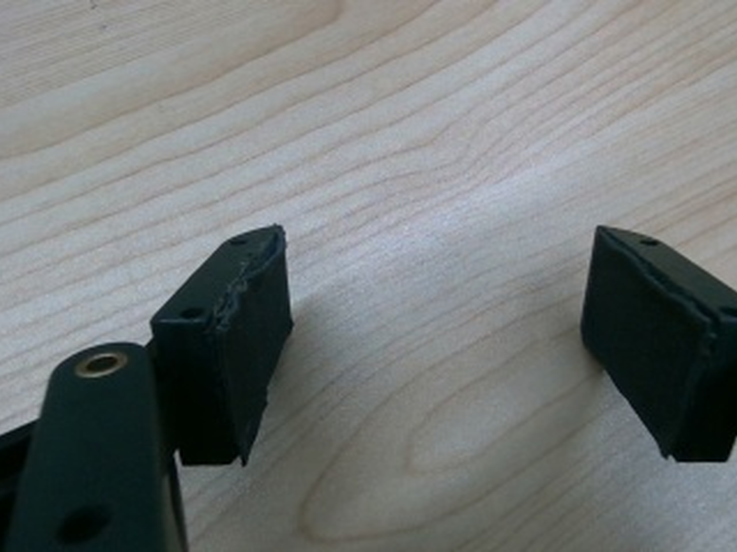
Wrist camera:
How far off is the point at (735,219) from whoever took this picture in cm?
The distance between the lens and the point at (735,219) is 11.4 cm.
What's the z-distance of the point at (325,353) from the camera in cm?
From the viewpoint of this photo, the point at (325,353) is 10.5 cm away.
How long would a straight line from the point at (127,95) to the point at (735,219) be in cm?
The direct distance between the point at (127,95) and the point at (735,219) works out to 16.0 cm.
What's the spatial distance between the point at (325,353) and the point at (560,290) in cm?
The direct distance between the point at (325,353) and the point at (560,290) works out to 5.3 cm.
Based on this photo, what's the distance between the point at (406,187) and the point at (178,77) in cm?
Measured in 3D, the distance from the point at (406,187) to the point at (178,77) is 7.3 cm.
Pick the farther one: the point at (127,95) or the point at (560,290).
From the camera's viewpoint, the farther of the point at (127,95) and the point at (560,290) is the point at (127,95).
